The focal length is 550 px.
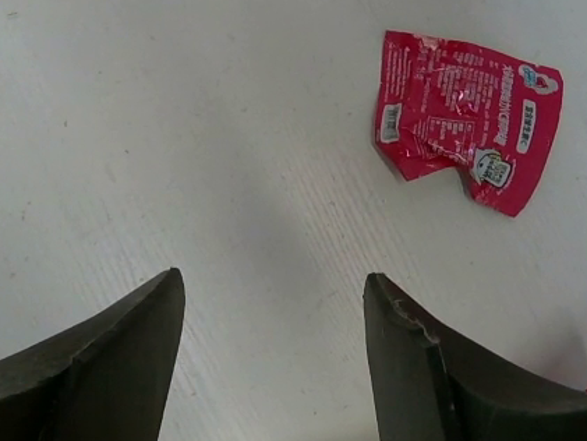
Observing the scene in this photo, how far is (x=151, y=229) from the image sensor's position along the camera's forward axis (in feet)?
1.004

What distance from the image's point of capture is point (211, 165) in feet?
1.006

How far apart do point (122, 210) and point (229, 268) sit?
0.068 meters

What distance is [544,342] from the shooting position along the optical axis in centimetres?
31.2

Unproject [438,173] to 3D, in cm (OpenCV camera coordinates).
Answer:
(8.2, -2.6, 31.0)

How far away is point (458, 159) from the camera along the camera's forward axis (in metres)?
0.289

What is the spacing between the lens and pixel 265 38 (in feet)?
1.006

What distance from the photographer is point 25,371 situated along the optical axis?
0.080 m

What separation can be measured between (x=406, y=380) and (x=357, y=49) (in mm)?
246

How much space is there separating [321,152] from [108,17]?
0.463 ft

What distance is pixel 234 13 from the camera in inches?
12.05

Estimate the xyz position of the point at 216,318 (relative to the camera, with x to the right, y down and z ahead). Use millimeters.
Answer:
(-43, 55, 307)

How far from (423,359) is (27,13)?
30.7 centimetres

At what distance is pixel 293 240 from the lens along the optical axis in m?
0.308

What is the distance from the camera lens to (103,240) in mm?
305

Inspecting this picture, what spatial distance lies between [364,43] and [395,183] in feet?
0.264

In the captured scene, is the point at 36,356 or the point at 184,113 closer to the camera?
the point at 36,356

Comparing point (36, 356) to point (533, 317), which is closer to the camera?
point (36, 356)

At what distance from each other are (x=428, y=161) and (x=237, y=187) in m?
0.106

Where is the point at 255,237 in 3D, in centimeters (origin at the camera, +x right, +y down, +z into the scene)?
(-2.1, 1.0, 30.8)

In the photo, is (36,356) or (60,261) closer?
(36,356)
